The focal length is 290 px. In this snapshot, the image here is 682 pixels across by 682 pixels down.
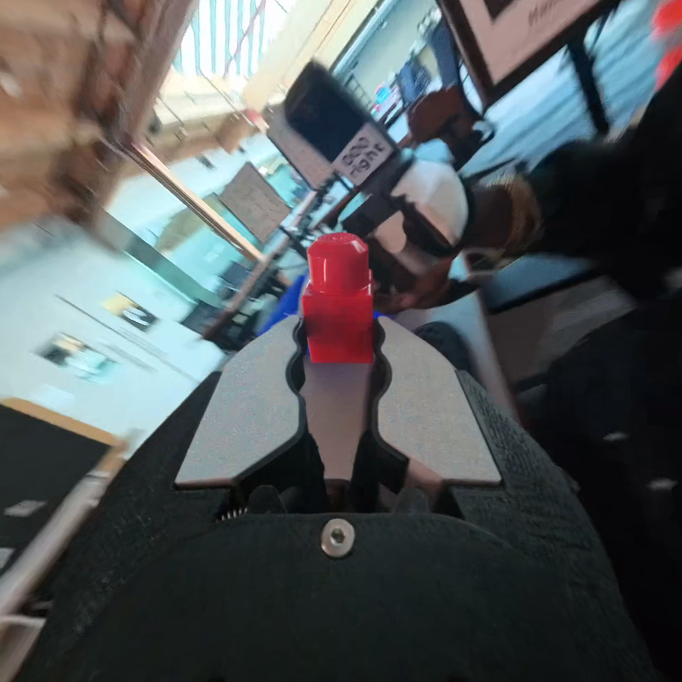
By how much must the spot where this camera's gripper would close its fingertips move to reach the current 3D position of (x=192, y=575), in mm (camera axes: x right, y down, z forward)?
(-23, 47, -98)

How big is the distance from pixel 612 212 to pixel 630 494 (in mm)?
249

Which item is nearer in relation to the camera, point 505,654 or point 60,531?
point 505,654

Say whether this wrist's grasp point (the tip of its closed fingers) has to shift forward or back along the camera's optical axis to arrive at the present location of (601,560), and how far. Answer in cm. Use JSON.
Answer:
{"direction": "back", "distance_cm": 9.4}

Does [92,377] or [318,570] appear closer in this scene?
[318,570]

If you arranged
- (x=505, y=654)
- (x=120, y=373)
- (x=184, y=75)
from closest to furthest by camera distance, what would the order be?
(x=505, y=654) < (x=120, y=373) < (x=184, y=75)

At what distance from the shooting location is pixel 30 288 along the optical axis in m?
3.997

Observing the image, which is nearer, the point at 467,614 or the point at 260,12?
the point at 467,614

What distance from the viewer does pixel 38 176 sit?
386.0 centimetres

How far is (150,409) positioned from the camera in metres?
4.422

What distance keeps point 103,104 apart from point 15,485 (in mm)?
5256

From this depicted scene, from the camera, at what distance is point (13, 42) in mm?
2520

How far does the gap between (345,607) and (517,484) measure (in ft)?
0.140

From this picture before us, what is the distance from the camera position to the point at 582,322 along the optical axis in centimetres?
96.8

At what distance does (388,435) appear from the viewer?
0.072 metres

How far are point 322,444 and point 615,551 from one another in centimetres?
28.2

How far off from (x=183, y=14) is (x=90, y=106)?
5.572 ft

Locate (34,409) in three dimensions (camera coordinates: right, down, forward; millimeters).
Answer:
(-530, 118, 495)

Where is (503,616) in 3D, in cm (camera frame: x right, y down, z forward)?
(2.3, 3.9, 4.1)

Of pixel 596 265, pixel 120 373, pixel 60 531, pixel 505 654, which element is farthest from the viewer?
pixel 120 373

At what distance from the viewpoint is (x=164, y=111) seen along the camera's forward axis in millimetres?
4613

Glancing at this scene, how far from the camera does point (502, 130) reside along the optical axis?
2.595m

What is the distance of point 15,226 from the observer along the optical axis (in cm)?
412.7

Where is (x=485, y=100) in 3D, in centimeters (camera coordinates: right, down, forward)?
(22.2, -37.0, 44.0)

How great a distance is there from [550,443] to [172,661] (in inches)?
11.58

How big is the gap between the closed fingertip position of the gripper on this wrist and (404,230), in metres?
0.105

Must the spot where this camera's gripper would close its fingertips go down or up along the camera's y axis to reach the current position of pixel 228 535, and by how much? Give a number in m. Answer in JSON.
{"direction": "down", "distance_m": 0.044}
